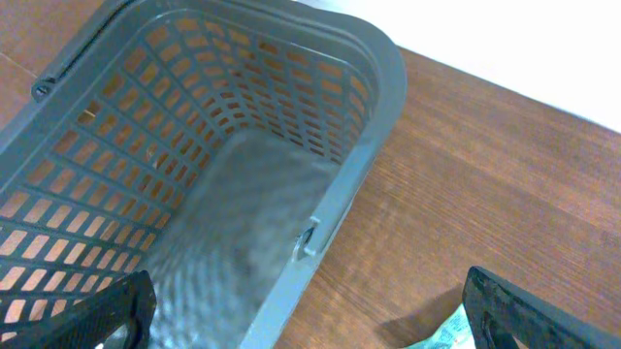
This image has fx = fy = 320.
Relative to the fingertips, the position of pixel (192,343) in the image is lower.
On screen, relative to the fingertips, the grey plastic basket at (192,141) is higher.
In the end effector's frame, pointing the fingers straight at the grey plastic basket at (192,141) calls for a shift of 18 centimetres left and 9 centimetres down.
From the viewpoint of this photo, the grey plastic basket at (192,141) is 48 centimetres away.
